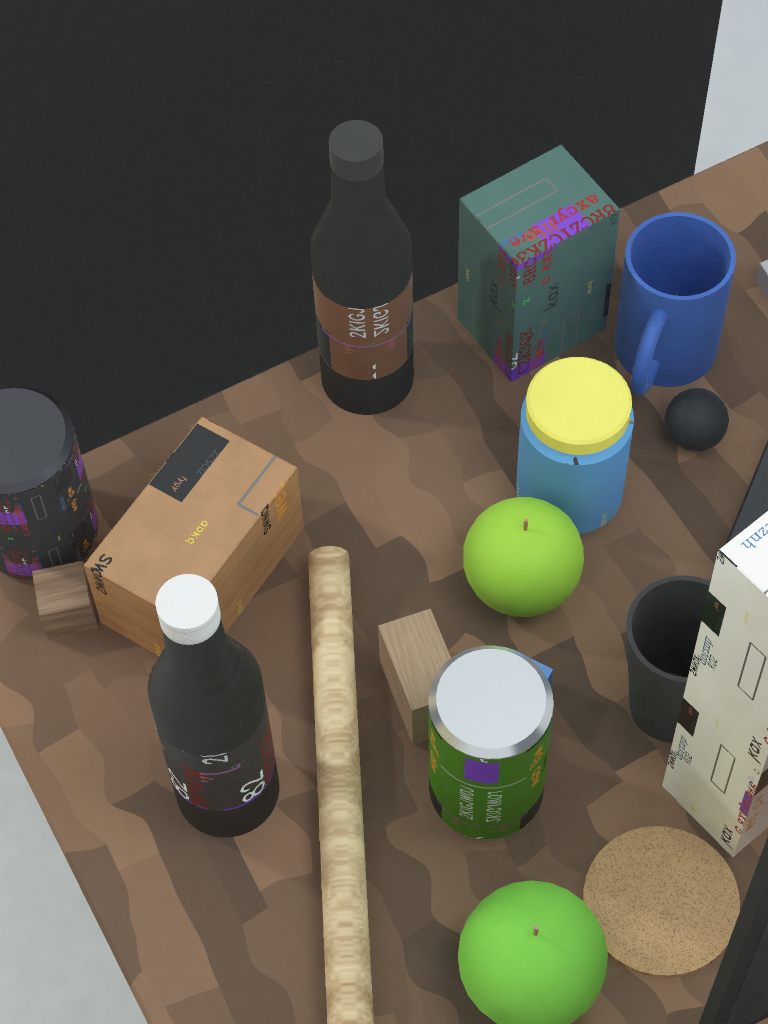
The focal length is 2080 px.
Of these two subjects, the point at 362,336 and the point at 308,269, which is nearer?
the point at 362,336

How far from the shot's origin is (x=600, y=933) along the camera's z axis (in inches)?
43.42

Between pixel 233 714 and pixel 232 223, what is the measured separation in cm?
78.7

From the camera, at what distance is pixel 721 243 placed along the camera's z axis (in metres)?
1.290

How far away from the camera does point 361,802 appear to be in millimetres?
1184

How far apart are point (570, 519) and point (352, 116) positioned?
618mm

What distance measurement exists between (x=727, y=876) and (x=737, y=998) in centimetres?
18.7

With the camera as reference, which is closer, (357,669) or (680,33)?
(357,669)

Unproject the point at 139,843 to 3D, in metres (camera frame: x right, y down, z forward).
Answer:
(-0.140, 0.189, 1.191)

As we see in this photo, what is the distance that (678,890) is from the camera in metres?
1.165

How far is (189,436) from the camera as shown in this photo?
4.075 feet

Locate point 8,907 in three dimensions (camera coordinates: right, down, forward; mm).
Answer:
(-358, 377, 1987)

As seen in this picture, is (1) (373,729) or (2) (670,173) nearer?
(1) (373,729)

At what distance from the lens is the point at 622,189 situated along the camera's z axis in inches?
80.26

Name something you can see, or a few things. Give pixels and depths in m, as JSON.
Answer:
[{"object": "ball", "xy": [696, 419], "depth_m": 1.285}, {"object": "block", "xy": [412, 666], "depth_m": 1.191}]

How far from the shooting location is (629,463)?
1313 millimetres

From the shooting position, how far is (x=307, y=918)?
1.166 meters

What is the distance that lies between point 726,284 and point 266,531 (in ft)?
1.042
